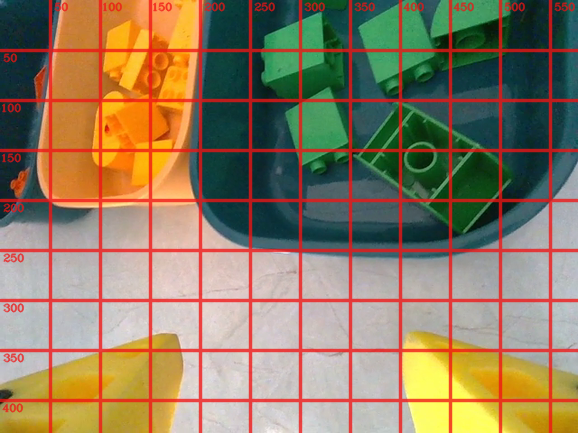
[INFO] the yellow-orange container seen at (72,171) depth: 11.2 inches
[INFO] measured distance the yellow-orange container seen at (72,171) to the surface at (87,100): 2.6 inches
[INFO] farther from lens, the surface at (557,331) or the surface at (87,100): The surface at (87,100)
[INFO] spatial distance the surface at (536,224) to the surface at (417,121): 2.9 inches
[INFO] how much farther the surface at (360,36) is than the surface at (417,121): 2.4 inches
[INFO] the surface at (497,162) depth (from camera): 5.5 inches
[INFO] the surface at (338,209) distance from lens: 8.2 inches
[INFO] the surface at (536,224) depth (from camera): 6.4 inches
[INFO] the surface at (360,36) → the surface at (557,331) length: 7.4 inches
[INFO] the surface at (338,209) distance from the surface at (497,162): 3.5 inches
